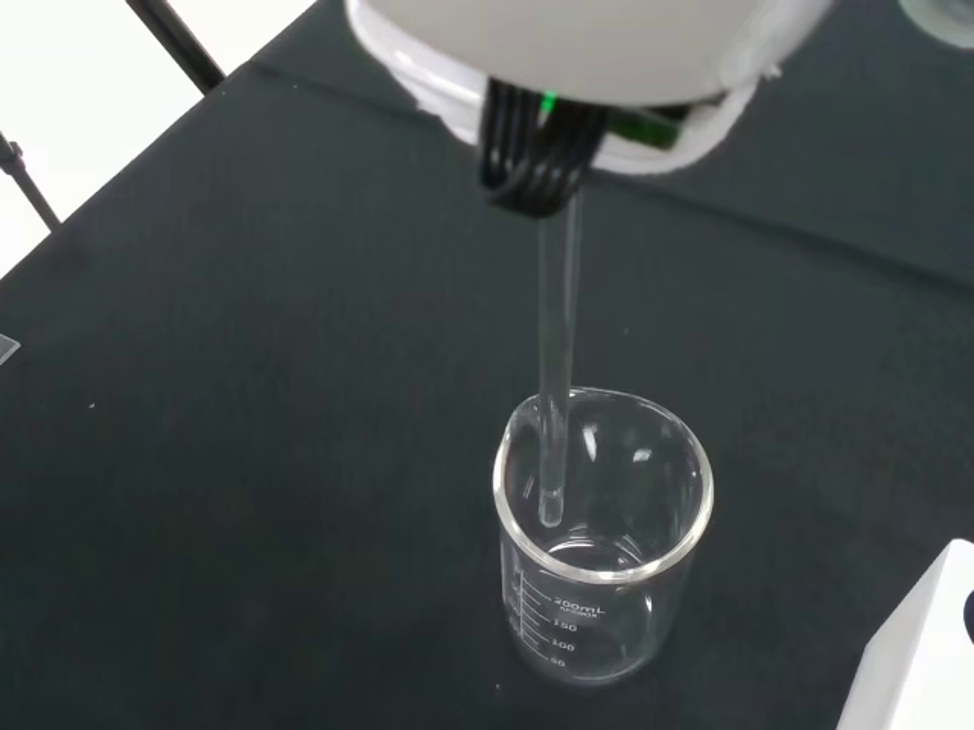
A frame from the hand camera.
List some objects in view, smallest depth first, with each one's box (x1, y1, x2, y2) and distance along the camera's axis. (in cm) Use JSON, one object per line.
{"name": "white box", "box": [839, 540, 974, 730], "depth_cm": 26.3}
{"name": "clear glass beaker", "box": [493, 389, 714, 686], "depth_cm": 28.7}
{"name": "black metal stand", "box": [0, 132, 59, 231], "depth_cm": 56.0}
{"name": "black metal stand", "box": [126, 0, 225, 94], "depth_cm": 62.3}

